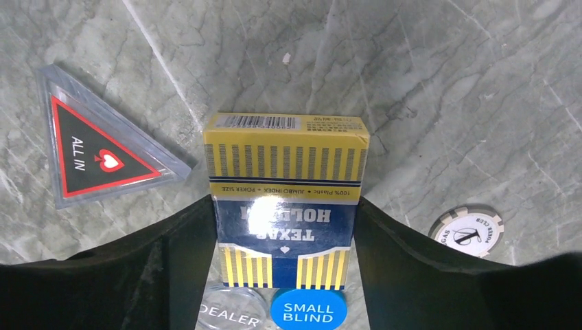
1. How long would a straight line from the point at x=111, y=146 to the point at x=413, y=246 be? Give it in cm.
roughly 13.0 cm
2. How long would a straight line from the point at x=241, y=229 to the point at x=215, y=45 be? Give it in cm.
roughly 7.9 cm
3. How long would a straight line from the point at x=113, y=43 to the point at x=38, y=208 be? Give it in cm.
roughly 10.7 cm
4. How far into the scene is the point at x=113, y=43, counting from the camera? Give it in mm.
Roughly 120 mm.
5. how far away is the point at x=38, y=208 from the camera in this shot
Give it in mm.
Roughly 161 mm from the viewpoint.
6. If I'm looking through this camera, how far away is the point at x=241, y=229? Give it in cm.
13.4 cm, roughly.
